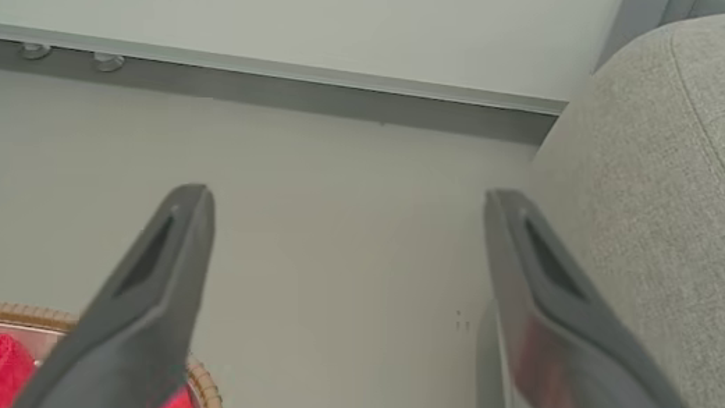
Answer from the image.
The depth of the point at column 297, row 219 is 26.9 inches.
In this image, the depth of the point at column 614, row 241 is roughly 13.1 inches.
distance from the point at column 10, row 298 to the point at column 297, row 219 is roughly 10.6 inches
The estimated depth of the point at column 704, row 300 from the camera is 10.9 inches.
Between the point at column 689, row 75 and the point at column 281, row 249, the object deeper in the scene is the point at column 281, row 249.
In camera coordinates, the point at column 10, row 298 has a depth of 23.1 inches.
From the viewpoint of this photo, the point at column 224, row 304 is 23.9 inches away.
